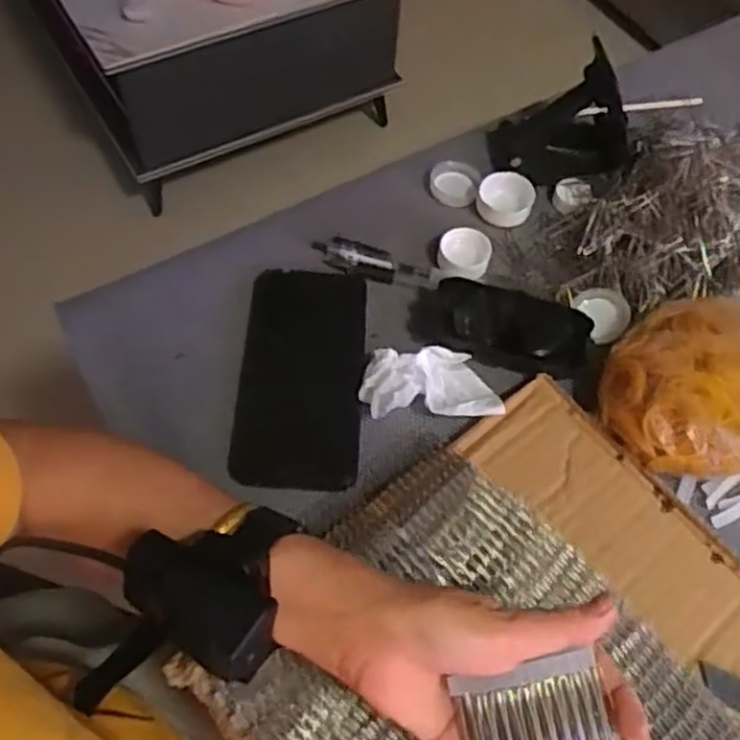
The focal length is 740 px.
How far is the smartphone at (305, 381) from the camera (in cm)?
50.9
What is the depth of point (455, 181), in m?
0.598
